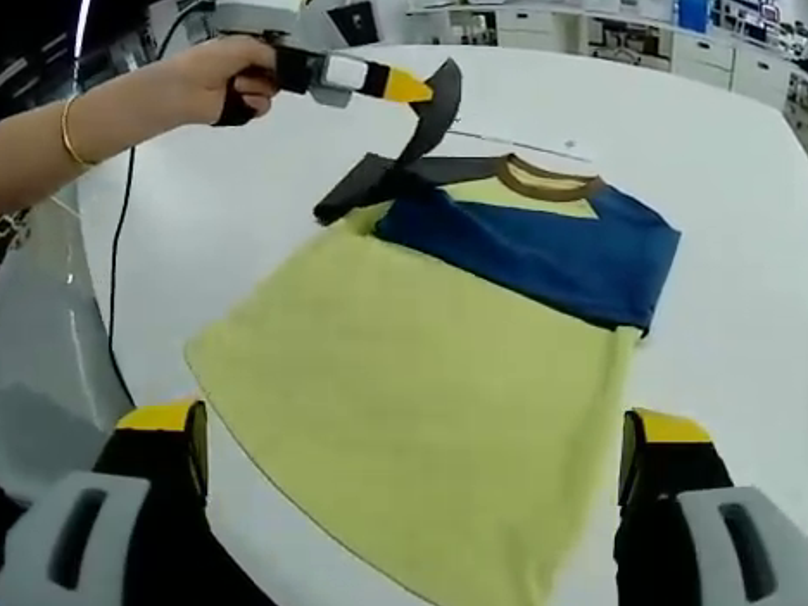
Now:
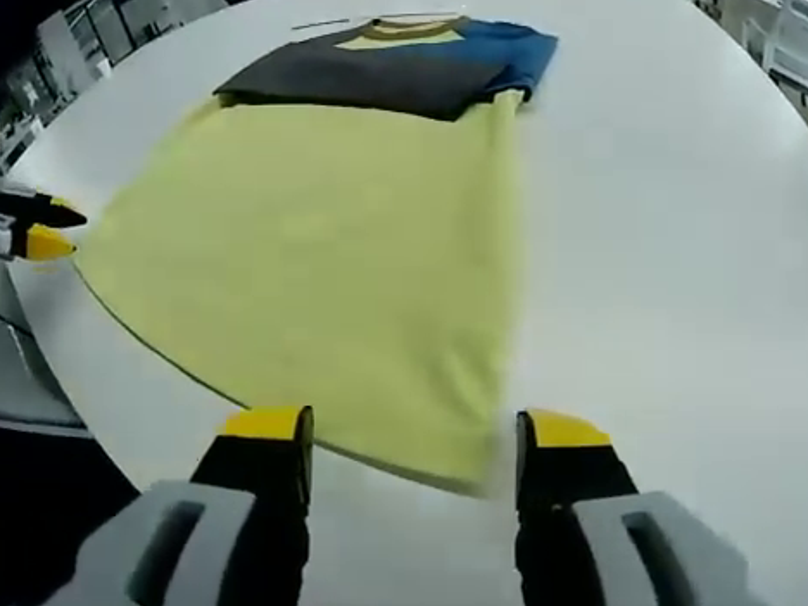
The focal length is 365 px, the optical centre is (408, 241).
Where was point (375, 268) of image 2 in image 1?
[495, 492]
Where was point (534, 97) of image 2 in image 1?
[650, 330]
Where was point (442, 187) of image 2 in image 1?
[558, 427]
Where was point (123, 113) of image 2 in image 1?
[236, 168]
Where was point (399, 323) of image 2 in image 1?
[504, 536]
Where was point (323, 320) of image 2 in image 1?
[451, 523]
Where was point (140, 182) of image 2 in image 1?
[267, 299]
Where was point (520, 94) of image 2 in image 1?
[640, 332]
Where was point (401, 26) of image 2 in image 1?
[535, 173]
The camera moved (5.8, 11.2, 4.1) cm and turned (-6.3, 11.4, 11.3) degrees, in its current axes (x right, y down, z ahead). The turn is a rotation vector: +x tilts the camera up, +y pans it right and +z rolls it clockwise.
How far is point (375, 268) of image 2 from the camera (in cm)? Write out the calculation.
In image 1: (495, 492)
Lens distortion: too large to triangulate
Depth ≈ 16.7 cm
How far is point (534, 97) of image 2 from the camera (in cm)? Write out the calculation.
In image 1: (650, 330)
Lens distortion: too large to triangulate
Depth ≈ 24.6 cm
